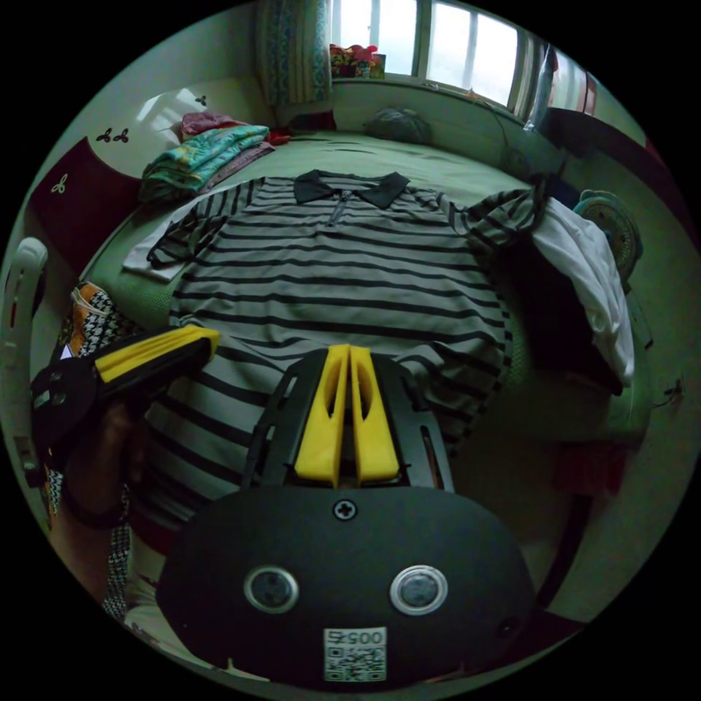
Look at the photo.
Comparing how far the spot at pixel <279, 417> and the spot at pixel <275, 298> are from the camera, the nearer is the spot at pixel <279, 417>.
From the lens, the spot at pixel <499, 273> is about 0.240 m away.
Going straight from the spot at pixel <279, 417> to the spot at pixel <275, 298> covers 0.203 m.
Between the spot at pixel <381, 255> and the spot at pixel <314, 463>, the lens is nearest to the spot at pixel <314, 463>.
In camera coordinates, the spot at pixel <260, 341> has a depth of 0.222 m.
